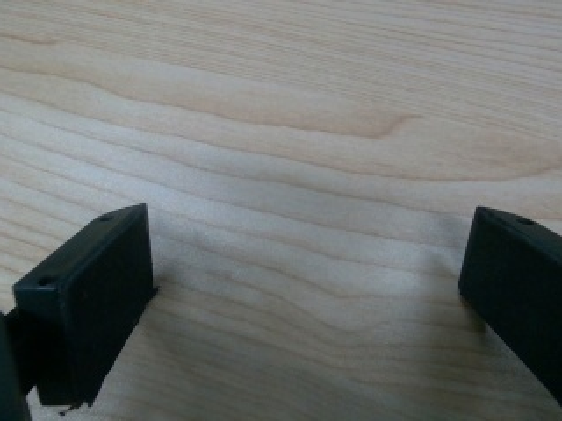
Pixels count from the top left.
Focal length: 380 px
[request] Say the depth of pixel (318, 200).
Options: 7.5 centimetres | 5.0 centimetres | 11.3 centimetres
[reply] 11.3 centimetres
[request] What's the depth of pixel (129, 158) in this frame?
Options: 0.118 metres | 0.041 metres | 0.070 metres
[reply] 0.118 metres
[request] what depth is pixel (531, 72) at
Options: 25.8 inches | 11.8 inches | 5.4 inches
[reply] 5.4 inches
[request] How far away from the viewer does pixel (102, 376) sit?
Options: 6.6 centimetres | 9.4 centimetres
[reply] 6.6 centimetres
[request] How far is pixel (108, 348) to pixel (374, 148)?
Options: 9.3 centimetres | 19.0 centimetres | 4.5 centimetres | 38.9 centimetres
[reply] 9.3 centimetres
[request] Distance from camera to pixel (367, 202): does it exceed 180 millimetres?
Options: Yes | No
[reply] No
